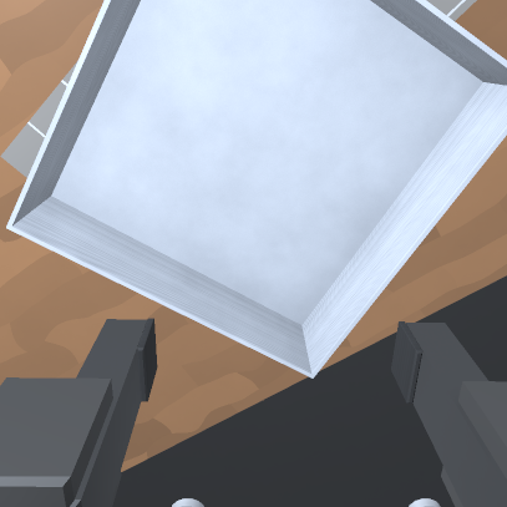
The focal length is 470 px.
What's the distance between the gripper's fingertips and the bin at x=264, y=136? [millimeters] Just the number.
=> 317
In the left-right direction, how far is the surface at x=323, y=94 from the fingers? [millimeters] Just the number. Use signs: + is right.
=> 61
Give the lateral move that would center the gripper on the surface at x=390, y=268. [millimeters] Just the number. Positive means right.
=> 114
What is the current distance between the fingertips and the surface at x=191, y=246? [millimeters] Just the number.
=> 340
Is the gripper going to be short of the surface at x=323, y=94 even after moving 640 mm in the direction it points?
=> Nope
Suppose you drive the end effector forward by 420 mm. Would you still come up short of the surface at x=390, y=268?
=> Nope
